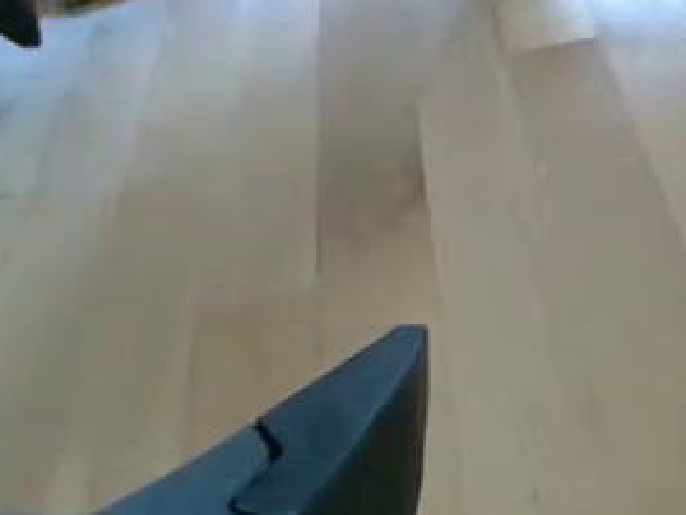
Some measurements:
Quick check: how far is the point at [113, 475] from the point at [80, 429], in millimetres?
27 millimetres
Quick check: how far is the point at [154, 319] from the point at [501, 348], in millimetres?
144 millimetres
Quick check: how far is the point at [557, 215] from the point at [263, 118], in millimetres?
166 millimetres
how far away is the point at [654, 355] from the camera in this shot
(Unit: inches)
10.7 inches
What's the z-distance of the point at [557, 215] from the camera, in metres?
0.327 metres
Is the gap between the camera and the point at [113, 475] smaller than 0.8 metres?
yep
